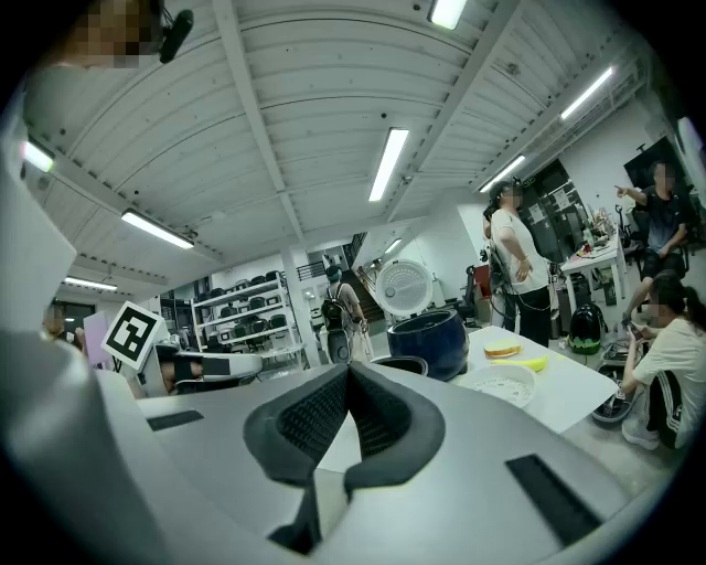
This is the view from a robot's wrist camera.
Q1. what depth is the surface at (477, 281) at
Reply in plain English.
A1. 9.3 ft or so.

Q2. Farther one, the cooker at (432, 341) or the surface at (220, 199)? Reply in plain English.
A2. The surface at (220, 199) is further.

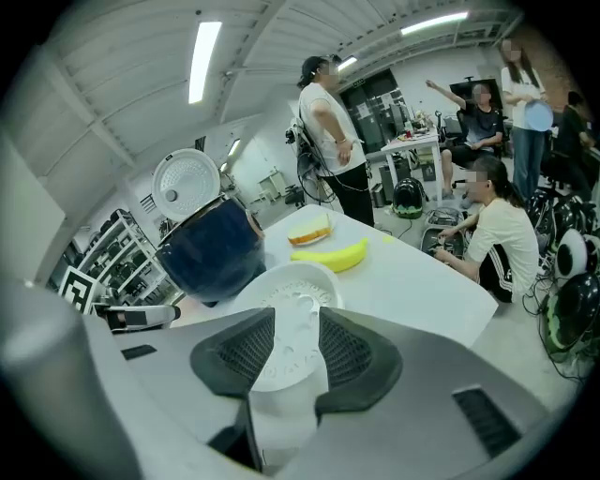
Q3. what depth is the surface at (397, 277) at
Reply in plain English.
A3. 0.6 ft or so.

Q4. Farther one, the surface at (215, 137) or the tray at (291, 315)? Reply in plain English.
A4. The surface at (215, 137) is further.

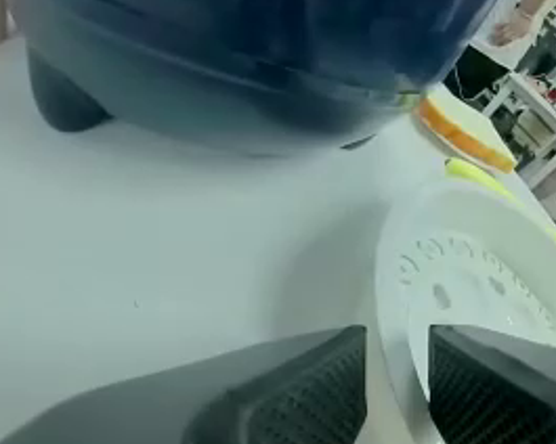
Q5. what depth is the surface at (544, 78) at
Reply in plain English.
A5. 5.3 ft or so.

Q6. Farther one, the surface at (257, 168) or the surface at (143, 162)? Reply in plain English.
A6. The surface at (257, 168) is further.

